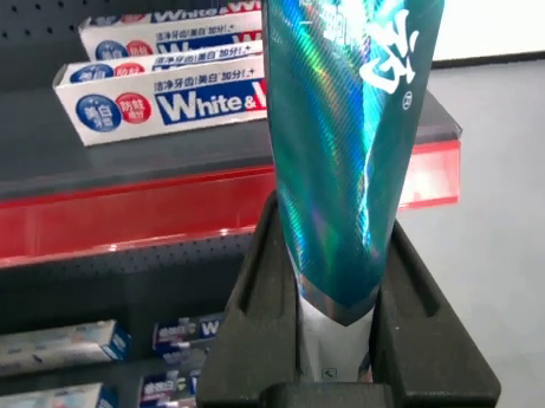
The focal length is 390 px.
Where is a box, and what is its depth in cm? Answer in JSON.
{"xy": [89, 343], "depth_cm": 56.7}
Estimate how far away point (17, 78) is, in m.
0.366
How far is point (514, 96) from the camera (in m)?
1.779
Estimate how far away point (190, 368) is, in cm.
55.9
